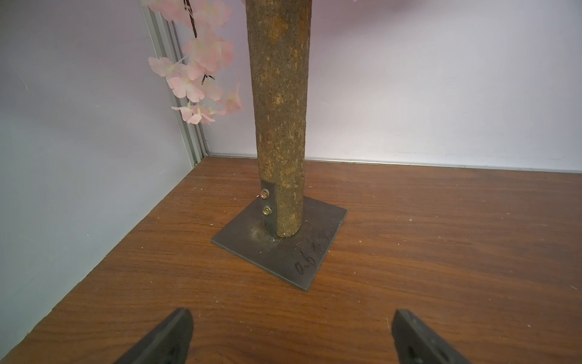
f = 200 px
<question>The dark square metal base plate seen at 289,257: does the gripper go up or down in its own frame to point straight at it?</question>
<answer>down</answer>
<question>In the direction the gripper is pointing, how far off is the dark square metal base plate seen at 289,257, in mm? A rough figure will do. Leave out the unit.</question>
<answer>116</answer>
